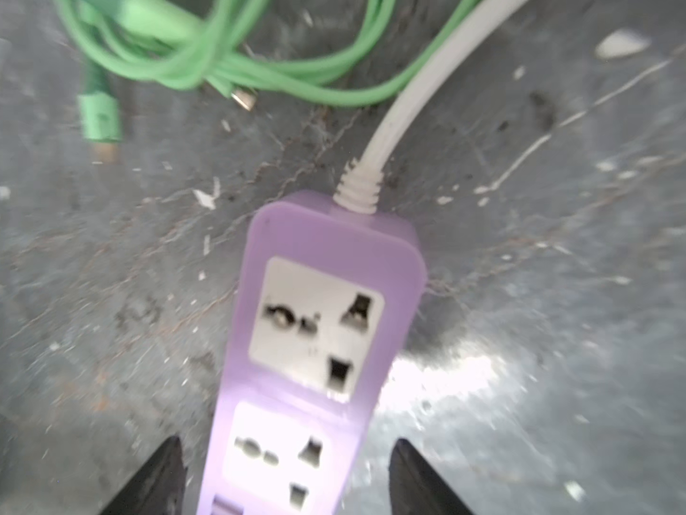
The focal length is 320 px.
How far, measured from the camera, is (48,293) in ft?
0.46

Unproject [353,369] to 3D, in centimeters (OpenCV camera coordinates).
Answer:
(0.2, 3.0, 9.2)

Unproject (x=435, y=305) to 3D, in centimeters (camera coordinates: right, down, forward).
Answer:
(3.0, 1.6, 11.7)

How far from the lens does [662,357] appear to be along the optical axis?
0.11m

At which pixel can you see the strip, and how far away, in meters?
[320, 329], 0.090 meters

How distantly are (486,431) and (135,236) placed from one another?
157mm

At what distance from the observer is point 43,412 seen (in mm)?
164

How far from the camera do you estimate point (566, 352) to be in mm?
115

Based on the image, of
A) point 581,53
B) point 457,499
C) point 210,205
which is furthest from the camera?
point 210,205

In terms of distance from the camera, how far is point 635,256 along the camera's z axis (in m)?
0.11

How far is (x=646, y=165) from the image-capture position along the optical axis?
3.95 inches

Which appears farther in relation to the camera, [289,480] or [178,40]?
[289,480]

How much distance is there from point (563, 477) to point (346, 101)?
141mm

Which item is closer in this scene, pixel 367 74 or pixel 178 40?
pixel 178 40

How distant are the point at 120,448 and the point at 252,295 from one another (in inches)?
5.99

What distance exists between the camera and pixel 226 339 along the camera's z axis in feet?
0.43

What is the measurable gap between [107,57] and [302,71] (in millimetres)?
54

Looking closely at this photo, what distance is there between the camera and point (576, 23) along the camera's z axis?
0.09 metres
